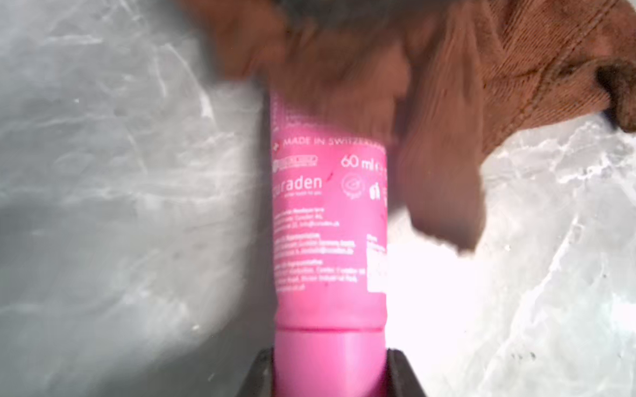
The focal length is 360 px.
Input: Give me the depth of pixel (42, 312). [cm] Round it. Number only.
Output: 10
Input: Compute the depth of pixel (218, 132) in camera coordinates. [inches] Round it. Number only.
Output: 5
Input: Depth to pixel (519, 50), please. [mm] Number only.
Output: 138
